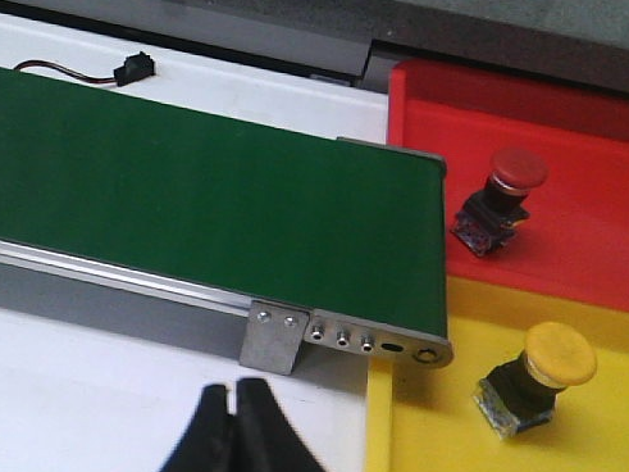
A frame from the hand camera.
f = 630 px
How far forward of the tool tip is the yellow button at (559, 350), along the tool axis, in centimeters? Moving straight along its axis, the tool tip reaches the level of the yellow button at (559, 350) after 20.0 centimeters.
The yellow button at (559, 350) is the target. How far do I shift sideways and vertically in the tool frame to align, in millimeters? Aligning the claw with the yellow button at (559, 350) in the end effector's frame takes 175 millimeters to the right and 94 millimeters down.
